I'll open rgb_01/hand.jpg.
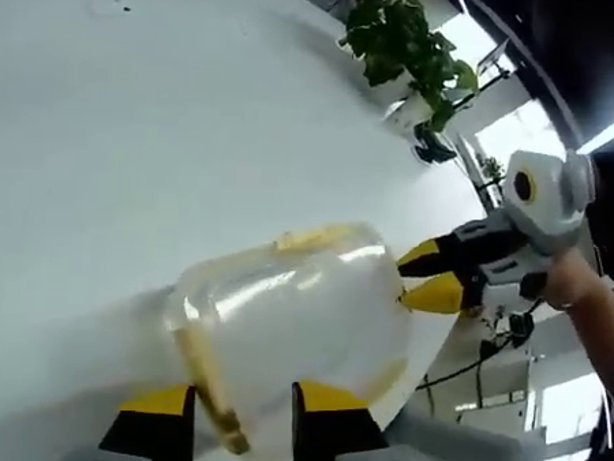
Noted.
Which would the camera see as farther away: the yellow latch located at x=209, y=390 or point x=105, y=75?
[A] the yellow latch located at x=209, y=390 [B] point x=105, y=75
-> [B]
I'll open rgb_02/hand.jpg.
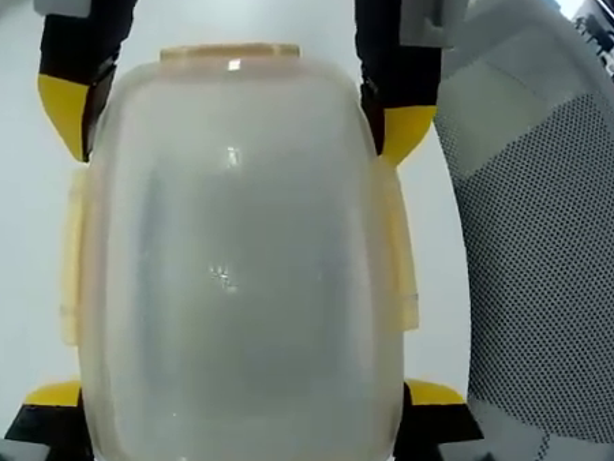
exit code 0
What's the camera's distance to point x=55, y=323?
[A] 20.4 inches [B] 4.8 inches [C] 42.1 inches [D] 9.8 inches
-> [B]
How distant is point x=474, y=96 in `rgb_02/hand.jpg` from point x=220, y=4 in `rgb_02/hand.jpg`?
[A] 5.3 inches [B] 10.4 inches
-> [B]
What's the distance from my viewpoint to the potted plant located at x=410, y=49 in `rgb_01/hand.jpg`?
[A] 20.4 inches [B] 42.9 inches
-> [A]
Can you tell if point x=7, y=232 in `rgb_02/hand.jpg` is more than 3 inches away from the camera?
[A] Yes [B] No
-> [A]
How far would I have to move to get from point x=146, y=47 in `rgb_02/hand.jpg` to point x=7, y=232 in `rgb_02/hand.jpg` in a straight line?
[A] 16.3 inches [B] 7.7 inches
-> [B]
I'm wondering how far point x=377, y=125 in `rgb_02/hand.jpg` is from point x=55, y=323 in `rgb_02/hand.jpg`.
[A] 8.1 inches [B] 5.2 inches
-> [A]
